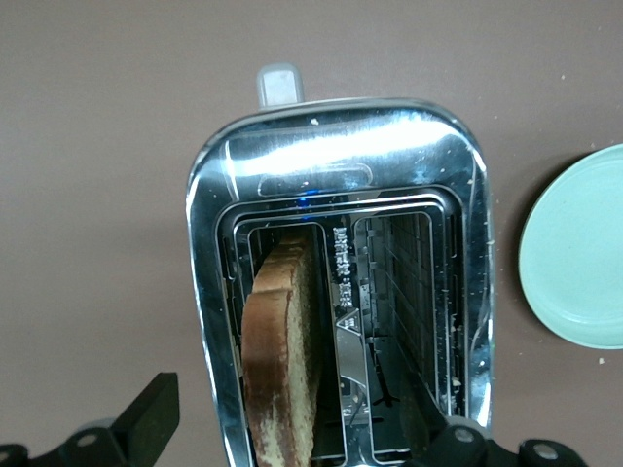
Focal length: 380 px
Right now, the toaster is 101 millimeters from the gripper tips.
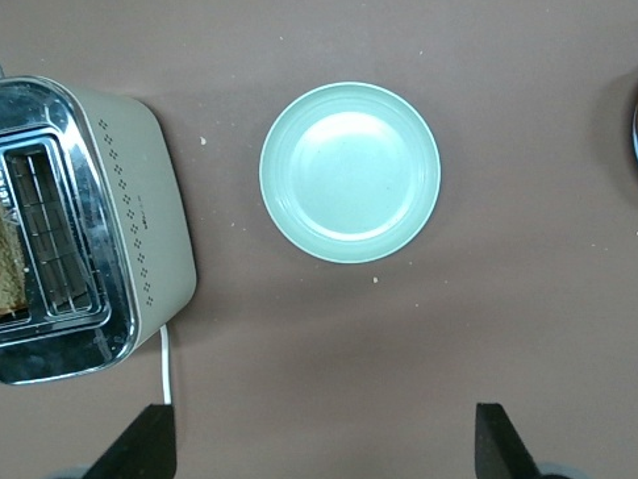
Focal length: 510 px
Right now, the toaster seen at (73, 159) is 339 millimeters from the gripper tips.
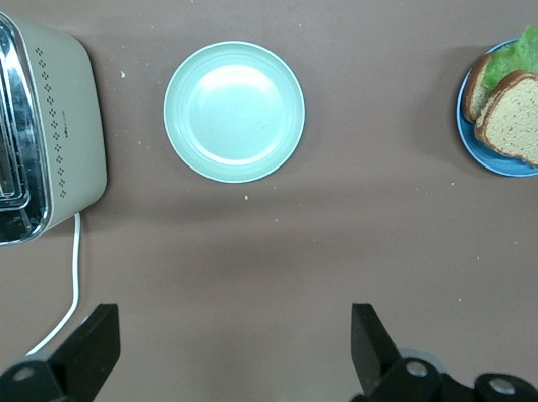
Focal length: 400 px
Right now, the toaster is 348 millimeters from the gripper tips.
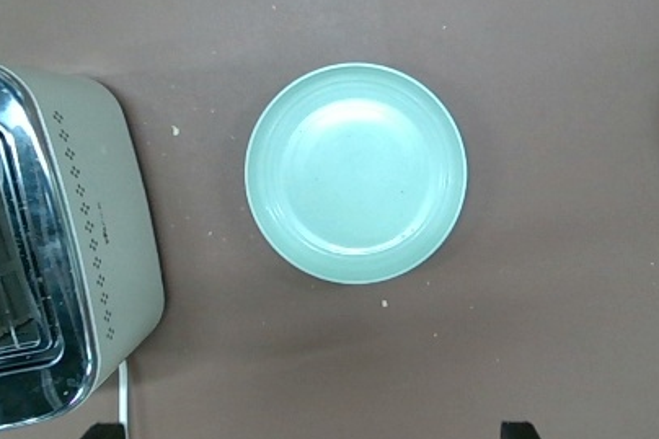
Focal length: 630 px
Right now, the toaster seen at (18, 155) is 330 millimeters from the gripper tips.
